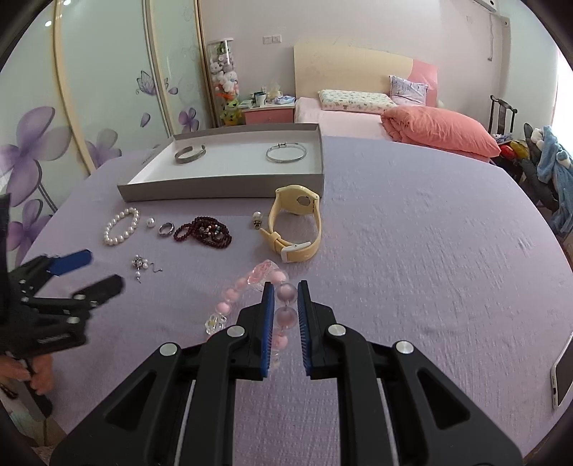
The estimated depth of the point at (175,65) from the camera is 120.0 cm.
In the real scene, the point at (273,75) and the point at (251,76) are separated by 22.2 cm, point to point.
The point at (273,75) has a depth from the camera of 176.0 cm.
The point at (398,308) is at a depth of 16.3 cm.
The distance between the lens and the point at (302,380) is 13.0 cm.
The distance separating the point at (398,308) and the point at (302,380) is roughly 9.8 cm.
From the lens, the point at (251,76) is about 176.6 cm away.
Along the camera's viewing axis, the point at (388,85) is 164.6 cm out.
